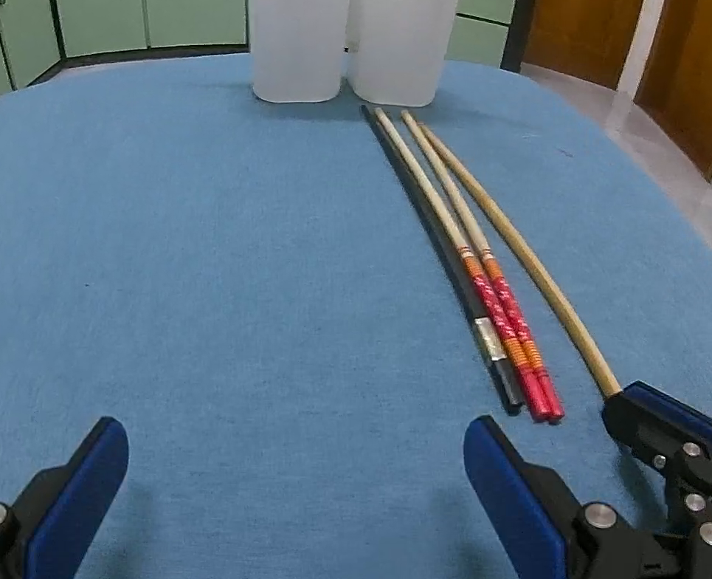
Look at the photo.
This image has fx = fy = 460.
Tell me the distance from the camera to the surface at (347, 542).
Approximately 12.0 cm.
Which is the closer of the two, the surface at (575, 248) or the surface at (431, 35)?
The surface at (575, 248).
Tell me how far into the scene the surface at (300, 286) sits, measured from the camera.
Approximately 18.7 cm.
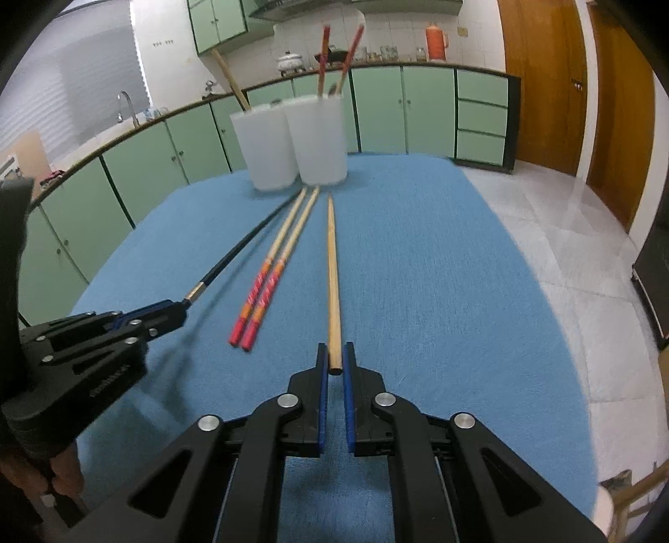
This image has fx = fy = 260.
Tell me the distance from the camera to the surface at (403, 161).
Approximately 37.1 cm.
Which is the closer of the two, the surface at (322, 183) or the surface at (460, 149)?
The surface at (322, 183).
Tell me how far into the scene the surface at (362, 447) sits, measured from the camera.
Approximately 6.1 cm.
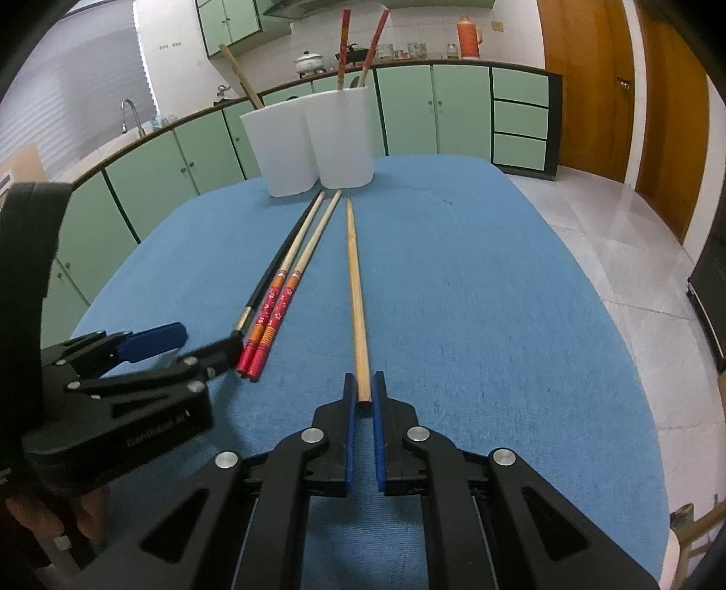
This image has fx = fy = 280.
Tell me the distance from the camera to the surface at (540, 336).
Approximately 13.4 cm.
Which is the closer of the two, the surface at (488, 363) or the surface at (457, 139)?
The surface at (488, 363).
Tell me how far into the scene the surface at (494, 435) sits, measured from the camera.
Approximately 10.4 cm.
